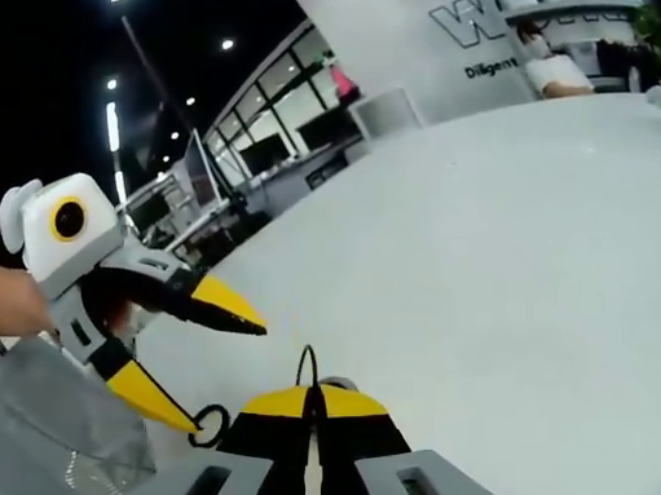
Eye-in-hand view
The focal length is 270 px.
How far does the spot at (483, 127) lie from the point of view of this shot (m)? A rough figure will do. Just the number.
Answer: 0.60
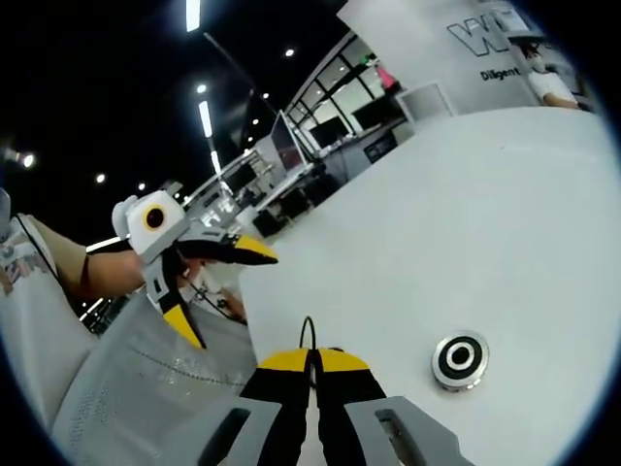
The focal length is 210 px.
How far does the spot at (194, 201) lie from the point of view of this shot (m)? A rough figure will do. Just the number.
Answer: 4.24
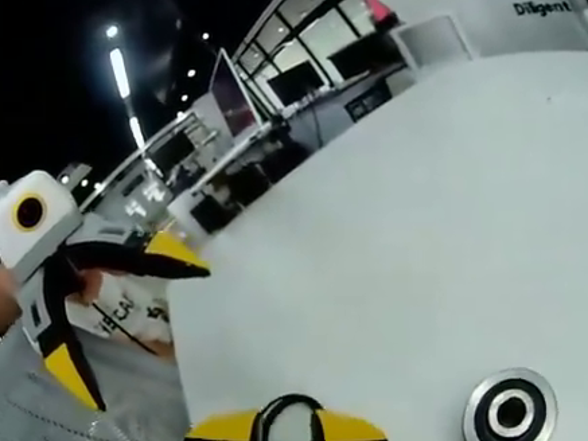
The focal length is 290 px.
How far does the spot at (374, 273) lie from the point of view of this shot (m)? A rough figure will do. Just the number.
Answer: 0.21
